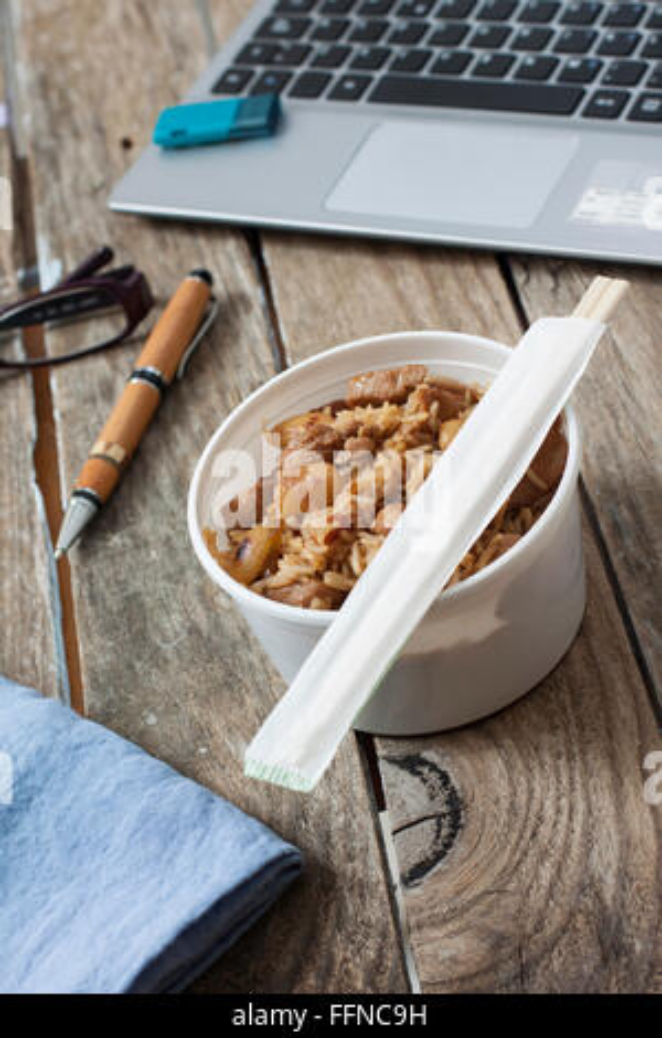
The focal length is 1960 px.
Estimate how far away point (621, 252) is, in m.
0.721
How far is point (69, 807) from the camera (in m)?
0.599
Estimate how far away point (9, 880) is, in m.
0.587
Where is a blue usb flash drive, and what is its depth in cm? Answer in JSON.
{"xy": [217, 122], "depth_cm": 83.2}
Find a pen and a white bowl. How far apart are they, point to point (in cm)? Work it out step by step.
Pen: at (140, 403), depth: about 73.7 cm
White bowl: at (466, 615), depth: about 56.9 cm
Difference across the image: about 13.2 cm
Depth difference = 73.7 - 56.9 = 16.8 cm
Straight-line distance = sqrt(difference across the image^2 + depth difference^2) = sqrt(13.2^2 + 16.8^2) = 21.4 cm
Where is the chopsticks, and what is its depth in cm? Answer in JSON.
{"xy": [431, 544], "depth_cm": 55.6}
